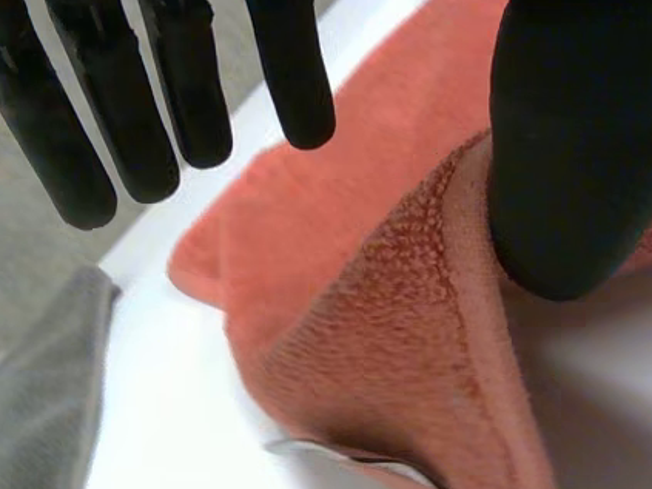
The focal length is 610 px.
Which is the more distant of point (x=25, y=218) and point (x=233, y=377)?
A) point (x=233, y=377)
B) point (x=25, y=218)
B)
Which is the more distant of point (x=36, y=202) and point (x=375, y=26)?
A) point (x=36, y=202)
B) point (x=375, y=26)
A)
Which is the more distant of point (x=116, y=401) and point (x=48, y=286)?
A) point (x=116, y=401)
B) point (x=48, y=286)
B)
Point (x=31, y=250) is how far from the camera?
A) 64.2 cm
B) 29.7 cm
A)
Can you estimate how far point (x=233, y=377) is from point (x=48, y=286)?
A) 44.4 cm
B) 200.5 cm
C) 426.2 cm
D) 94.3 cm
A)
